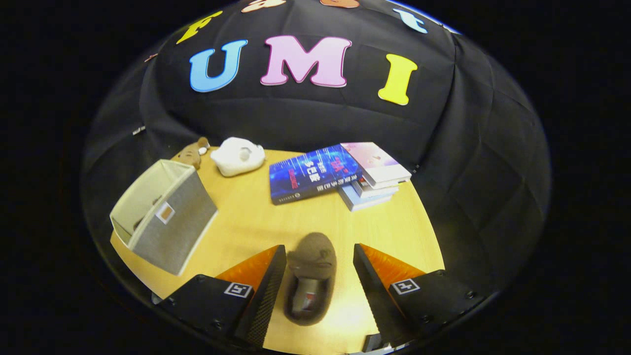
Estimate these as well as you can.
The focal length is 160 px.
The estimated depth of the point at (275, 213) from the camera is 16.5 inches.
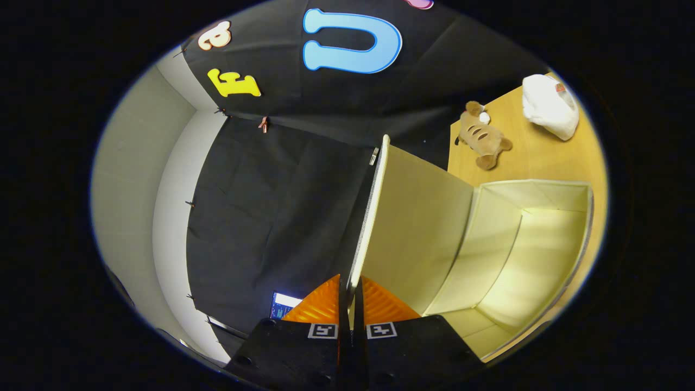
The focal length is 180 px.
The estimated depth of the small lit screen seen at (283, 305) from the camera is 32.1 inches.
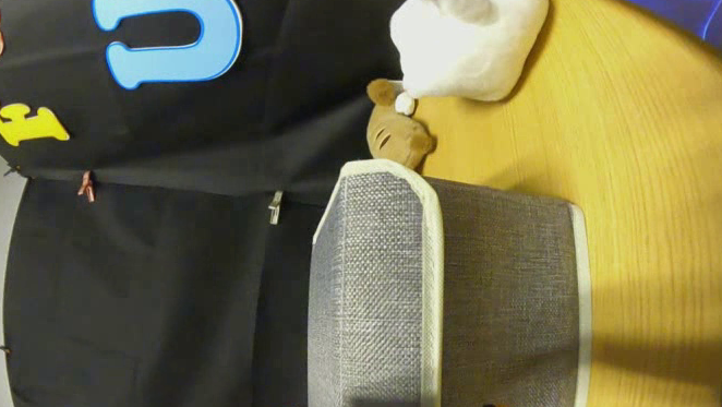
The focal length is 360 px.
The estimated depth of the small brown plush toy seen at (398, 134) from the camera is 20.7 inches.
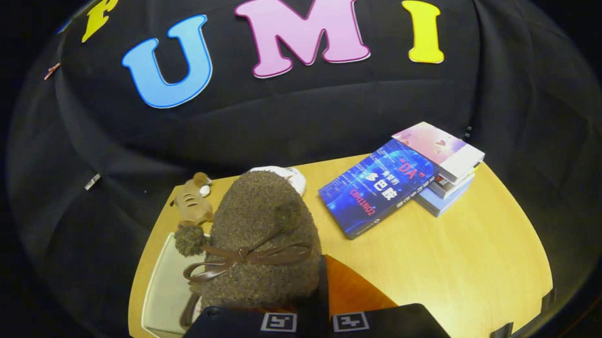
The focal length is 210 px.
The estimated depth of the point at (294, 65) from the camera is 21.5 inches.
